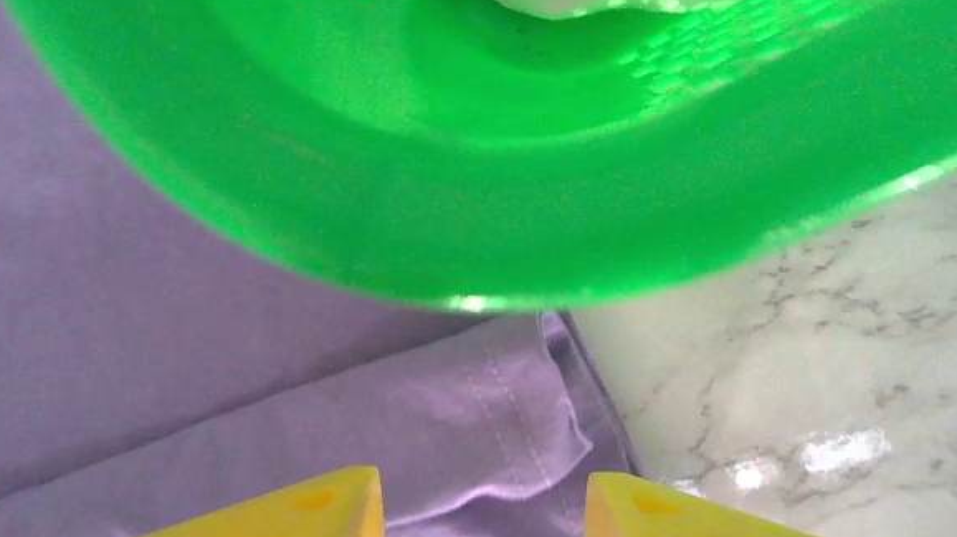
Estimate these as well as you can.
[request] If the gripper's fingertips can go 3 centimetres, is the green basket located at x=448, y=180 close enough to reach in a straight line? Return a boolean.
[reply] false
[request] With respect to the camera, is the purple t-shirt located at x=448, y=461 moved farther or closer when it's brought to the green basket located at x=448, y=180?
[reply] closer
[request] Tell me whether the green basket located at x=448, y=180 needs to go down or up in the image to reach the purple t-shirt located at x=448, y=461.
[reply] down
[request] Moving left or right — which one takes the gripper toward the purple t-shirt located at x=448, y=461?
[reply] left
